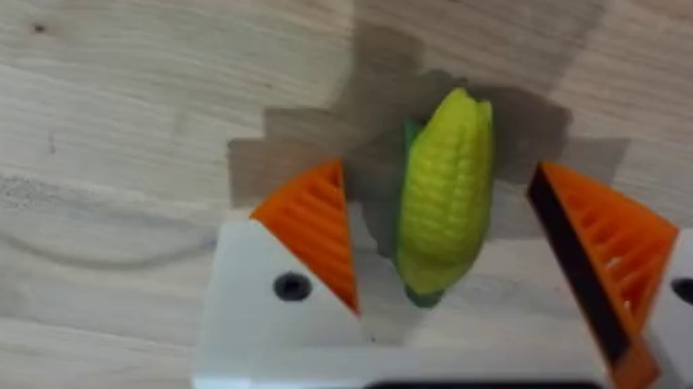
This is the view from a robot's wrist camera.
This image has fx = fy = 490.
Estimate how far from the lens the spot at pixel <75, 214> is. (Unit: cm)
18.8 centimetres, roughly.
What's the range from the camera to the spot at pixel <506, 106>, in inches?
The camera is 7.3 inches from the spot at pixel <506, 106>.
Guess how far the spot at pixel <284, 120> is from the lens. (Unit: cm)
Somewhere near 17.9 centimetres.
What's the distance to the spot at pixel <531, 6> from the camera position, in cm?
Close to 16.8 centimetres.
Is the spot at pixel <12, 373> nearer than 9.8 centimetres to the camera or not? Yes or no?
no
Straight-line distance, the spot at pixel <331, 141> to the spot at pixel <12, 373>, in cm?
Approximately 19.5 centimetres.
